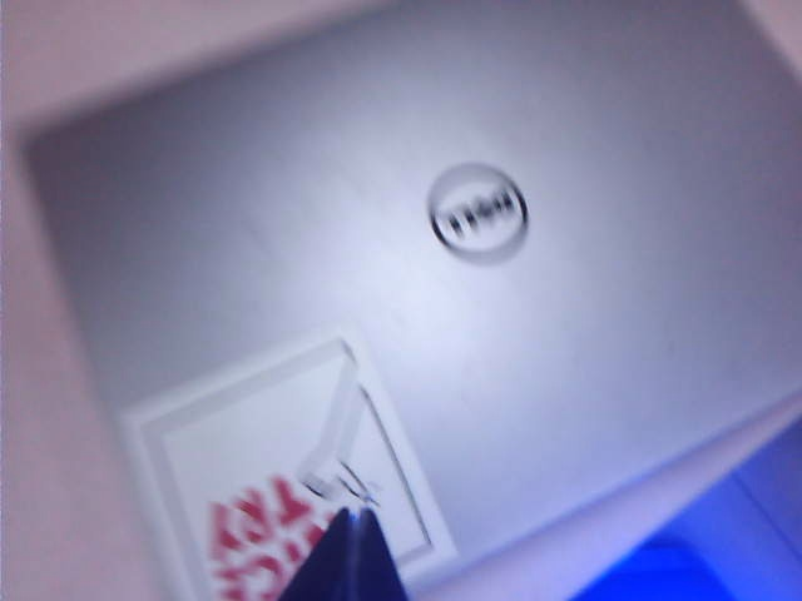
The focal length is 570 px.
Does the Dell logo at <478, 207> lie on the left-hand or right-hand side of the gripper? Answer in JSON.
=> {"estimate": "right"}
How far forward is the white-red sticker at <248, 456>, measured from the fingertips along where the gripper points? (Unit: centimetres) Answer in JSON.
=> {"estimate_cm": 8.3}
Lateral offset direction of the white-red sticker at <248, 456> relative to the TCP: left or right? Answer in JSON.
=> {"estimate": "left"}
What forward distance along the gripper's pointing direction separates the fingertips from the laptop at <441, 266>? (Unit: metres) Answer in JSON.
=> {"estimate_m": 0.135}
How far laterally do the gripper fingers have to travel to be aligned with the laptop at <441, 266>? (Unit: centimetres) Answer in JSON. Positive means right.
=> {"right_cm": 2.0}
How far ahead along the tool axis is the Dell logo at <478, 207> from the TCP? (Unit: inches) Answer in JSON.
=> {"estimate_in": 6.0}
